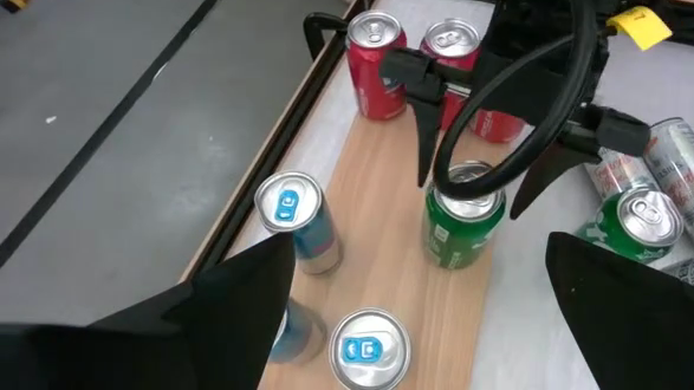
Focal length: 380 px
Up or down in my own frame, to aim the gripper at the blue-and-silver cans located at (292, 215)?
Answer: down
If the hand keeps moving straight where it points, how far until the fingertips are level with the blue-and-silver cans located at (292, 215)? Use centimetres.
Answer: approximately 16.2 centimetres
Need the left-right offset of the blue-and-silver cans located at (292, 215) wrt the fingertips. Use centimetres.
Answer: left 7.7 centimetres
